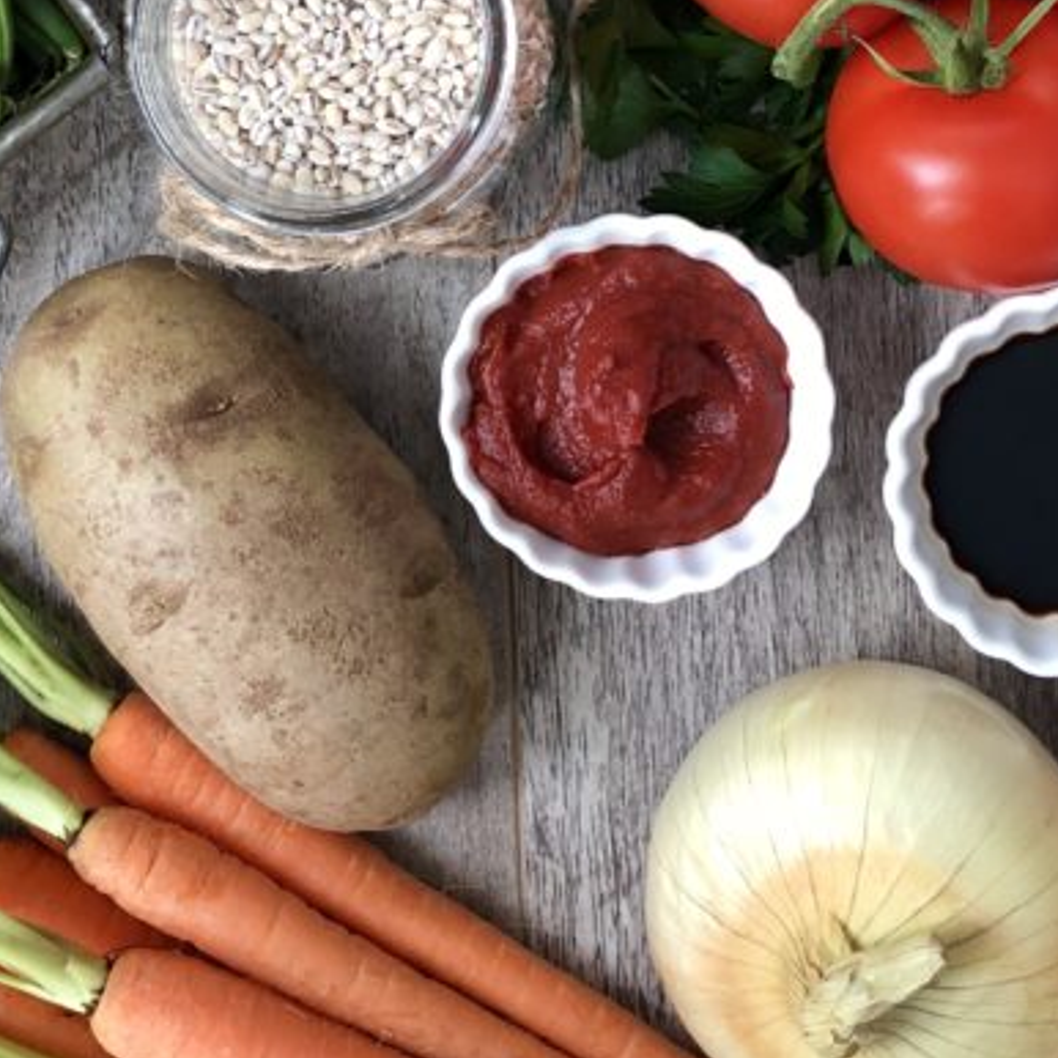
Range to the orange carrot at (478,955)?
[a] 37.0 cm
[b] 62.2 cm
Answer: [b] 62.2 cm
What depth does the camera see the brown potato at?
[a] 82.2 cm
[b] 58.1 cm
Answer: [b] 58.1 cm
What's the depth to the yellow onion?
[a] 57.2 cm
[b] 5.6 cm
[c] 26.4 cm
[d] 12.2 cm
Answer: [a] 57.2 cm
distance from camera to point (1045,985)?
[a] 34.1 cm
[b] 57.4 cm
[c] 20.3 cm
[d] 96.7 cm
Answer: [b] 57.4 cm
